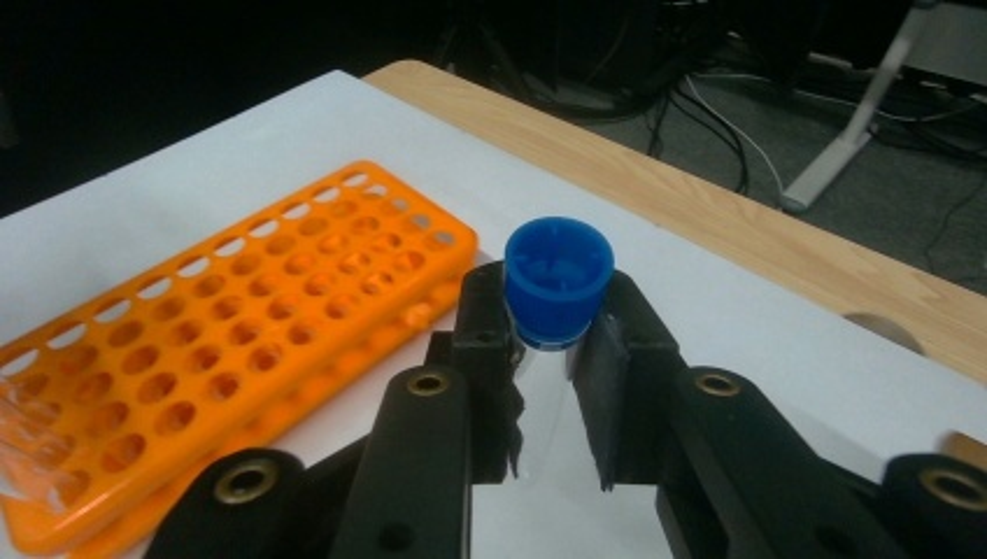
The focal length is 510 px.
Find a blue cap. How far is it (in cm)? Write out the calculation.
Pixel: (557, 252)
Edge pixels: (559, 217), (559, 348)
Size in pixels = 348 - 217 = 131 px
Real size ~ 2.2 cm
Distance from the camera = focal length * real size / size in pixels = 510 * 2.2 / 131 = 8.6 cm
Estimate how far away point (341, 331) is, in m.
0.255
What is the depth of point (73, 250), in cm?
37.6
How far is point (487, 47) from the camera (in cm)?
148.0
